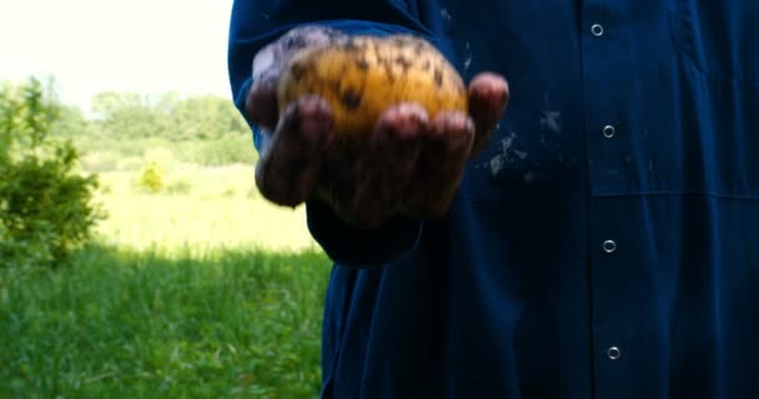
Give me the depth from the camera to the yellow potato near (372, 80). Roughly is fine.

68 centimeters, roughly.

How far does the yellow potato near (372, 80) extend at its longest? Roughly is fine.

I'd guess 9 centimeters.

